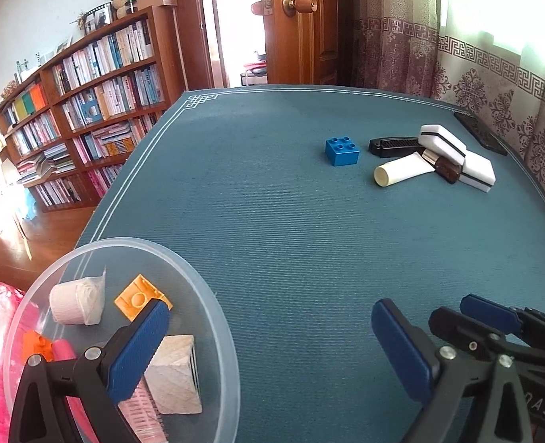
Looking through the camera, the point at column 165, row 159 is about 318 millimetres away.
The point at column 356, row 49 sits 765 millimetres from the camera.
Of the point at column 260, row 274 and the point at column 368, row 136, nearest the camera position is the point at column 260, row 274.
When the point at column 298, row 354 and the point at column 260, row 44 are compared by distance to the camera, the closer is the point at column 298, row 354.
